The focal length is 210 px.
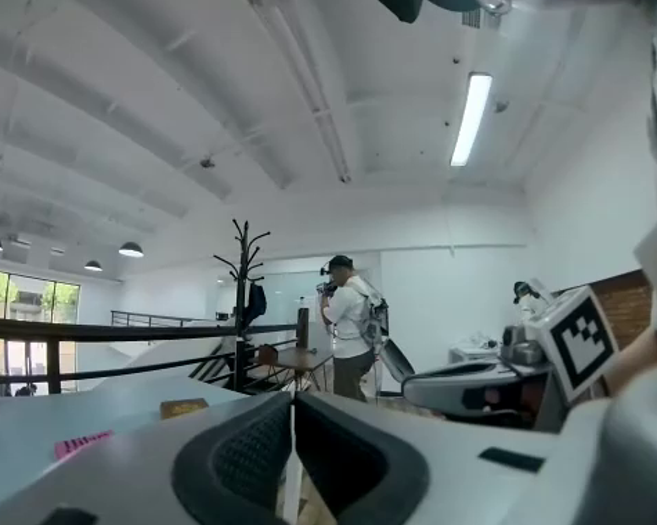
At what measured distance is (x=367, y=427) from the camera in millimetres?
63

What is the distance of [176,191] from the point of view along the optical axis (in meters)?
3.583

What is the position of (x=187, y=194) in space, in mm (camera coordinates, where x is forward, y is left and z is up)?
(3750, 2926, 1554)

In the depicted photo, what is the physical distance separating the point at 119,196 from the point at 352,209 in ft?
15.659

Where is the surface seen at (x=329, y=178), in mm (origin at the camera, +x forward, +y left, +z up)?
(3749, -51, 1527)

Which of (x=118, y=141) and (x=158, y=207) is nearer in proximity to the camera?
(x=118, y=141)

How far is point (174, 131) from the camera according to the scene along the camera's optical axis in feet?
7.796

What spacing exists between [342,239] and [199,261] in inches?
120.97

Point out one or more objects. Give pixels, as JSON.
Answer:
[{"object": "brown book", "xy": [181, 409]}, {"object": "pink book", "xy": [82, 442]}]

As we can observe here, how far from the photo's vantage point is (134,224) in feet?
12.891

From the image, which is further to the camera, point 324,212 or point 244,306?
point 324,212

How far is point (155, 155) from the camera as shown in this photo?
98.34 inches

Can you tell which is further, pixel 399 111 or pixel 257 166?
pixel 257 166

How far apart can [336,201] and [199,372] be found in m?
3.566

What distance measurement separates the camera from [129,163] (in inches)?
100.61

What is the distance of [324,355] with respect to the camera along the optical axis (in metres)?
1.990

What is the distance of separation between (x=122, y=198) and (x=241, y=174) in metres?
2.760

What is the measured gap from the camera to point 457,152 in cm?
216.3
